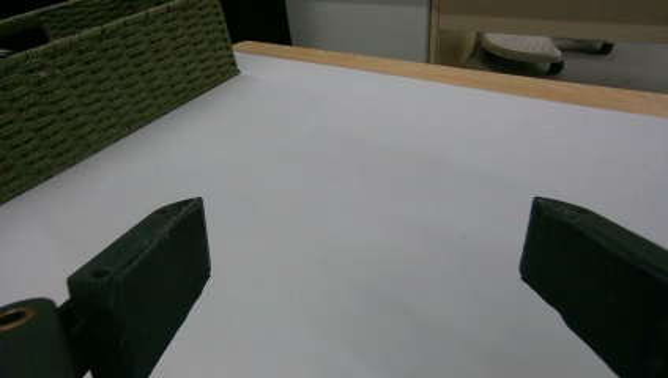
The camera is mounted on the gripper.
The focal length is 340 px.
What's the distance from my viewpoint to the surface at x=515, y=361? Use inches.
6.9
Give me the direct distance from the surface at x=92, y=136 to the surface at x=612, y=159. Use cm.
52.3
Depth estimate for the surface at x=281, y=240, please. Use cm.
26.4
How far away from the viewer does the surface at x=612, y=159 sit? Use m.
0.279
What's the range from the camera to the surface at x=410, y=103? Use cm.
39.4
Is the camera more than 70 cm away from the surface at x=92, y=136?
Nope.
